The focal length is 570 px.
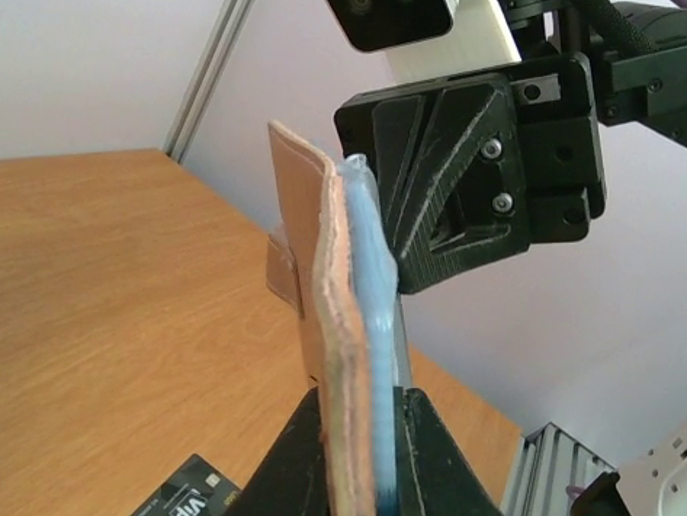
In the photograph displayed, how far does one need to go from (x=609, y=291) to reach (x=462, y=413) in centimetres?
25.0

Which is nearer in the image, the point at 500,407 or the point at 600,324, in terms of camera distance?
the point at 600,324

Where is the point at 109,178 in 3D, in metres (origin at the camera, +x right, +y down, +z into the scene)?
(-0.321, -0.110, 0.784)

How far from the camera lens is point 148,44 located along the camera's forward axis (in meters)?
0.78

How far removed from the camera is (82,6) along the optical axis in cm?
65.6

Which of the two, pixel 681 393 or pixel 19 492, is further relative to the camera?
pixel 681 393

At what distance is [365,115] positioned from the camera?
0.726 ft

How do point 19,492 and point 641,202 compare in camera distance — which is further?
point 641,202

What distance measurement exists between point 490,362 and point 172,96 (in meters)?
0.63

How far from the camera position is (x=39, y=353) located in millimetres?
498

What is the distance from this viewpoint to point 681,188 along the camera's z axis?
26.66 inches

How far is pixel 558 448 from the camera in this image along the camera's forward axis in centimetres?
77.3

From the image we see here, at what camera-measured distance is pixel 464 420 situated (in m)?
0.72

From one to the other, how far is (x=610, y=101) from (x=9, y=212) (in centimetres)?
61.3

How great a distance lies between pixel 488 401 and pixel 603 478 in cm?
35.1

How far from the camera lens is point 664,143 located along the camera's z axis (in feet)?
2.20

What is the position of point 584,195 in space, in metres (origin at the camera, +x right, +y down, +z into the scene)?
(0.090, -0.023, 0.208)
